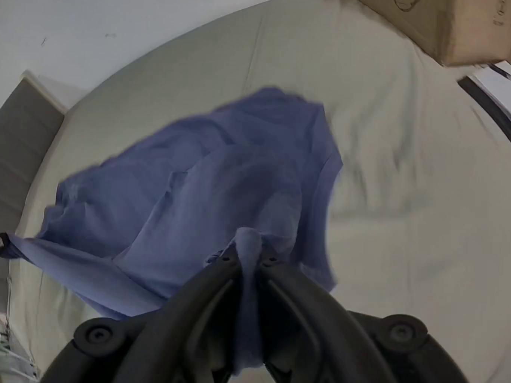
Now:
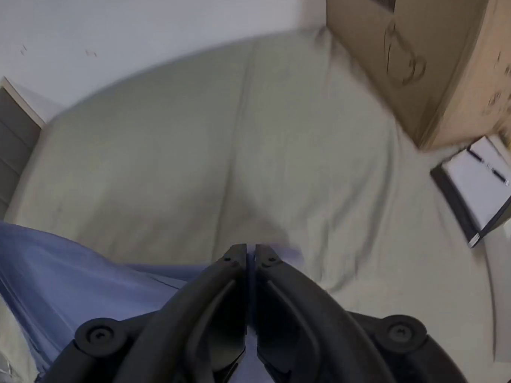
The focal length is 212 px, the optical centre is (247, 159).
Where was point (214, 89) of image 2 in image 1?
[230, 40]
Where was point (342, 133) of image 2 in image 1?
[359, 52]
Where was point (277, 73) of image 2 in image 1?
[290, 20]
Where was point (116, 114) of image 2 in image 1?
[136, 79]
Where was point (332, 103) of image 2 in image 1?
[345, 34]
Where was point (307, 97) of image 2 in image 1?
[320, 32]
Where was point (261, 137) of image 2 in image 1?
[277, 64]
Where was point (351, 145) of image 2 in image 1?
[369, 60]
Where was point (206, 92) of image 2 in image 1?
[223, 43]
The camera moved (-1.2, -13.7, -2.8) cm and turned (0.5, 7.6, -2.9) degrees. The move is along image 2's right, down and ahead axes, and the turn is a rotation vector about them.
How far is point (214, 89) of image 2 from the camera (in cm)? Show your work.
Match in image 1: (230, 40)
Lens distortion: too large to triangulate
Depth ≈ 54.4 cm
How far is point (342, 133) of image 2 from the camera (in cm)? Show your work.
Match in image 1: (359, 52)
Lens distortion: too large to triangulate
Depth ≈ 38.9 cm
